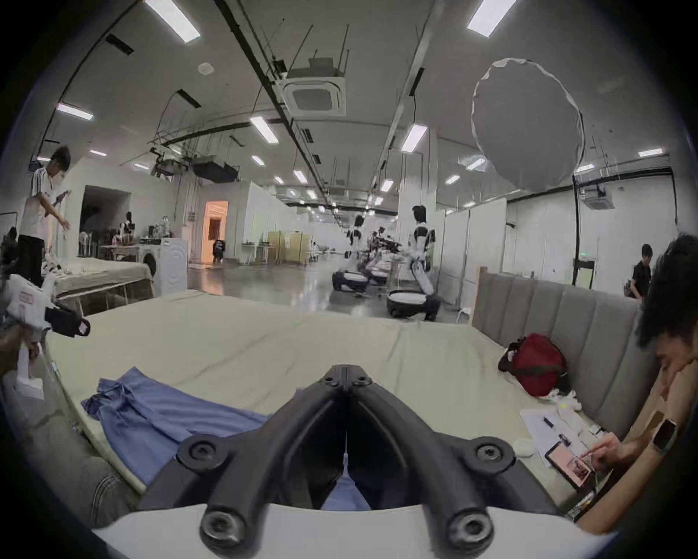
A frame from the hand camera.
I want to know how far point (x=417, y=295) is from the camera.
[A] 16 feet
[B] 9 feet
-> B
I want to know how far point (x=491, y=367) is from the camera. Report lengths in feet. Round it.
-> 2 feet
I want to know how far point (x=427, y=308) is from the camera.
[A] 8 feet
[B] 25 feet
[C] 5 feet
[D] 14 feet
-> A
